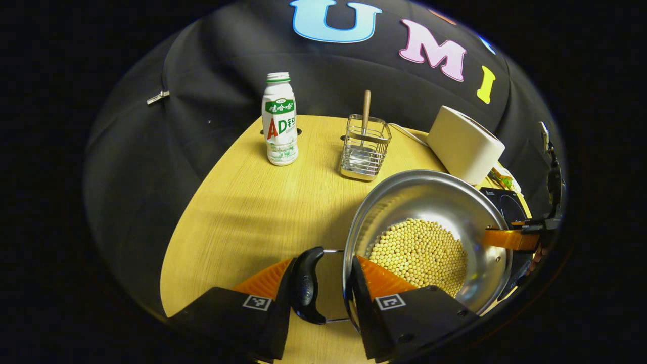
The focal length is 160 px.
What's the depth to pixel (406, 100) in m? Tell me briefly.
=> Pixel (406, 100) sits 0.529 m from the camera.
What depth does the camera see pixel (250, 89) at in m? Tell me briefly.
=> Pixel (250, 89) lies at roughly 0.435 m from the camera.
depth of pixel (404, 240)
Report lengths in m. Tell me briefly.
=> Pixel (404, 240) has a depth from the camera of 0.196 m.
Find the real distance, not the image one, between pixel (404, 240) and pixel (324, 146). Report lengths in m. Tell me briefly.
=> The 3D distance between pixel (404, 240) and pixel (324, 146) comes to 0.283 m.
